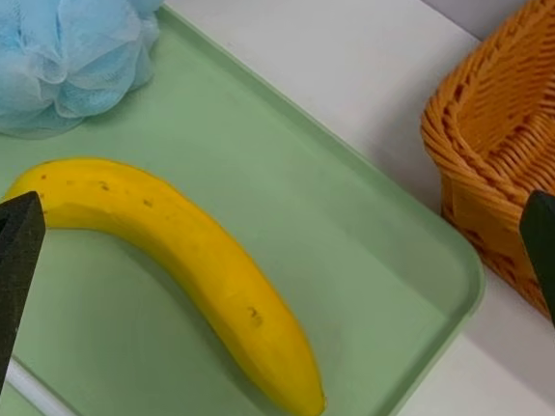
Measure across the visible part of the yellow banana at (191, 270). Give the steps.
Physical span ≈ 16.3 cm
Edges: (47, 163), (315, 363)
Span in the image = √((315 - 47)² + (363 - 163)²) = 334 px
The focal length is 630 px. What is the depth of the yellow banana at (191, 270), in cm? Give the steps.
Distance from the camera = focal length × physical span / span in the image = 630 × 16.3 / 334 = 30.7 cm
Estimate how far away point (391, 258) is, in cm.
35.0
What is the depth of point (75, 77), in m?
0.303
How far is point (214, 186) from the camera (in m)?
0.359
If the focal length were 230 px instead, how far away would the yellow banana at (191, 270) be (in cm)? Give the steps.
Distance from the camera = focal length × physical span / span in the image = 230 × 16.3 / 334 = 11.2 cm
